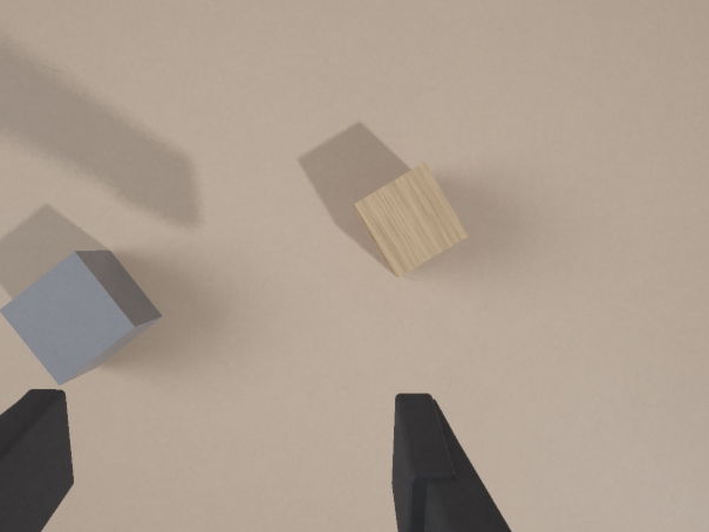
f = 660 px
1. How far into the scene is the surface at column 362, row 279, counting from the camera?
0.266 m
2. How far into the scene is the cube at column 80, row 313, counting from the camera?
0.232 m
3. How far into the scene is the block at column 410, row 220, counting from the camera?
0.230 m
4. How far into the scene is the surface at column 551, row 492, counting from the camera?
0.269 m
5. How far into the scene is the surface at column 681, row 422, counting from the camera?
0.268 m
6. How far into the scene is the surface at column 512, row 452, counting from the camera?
0.268 m
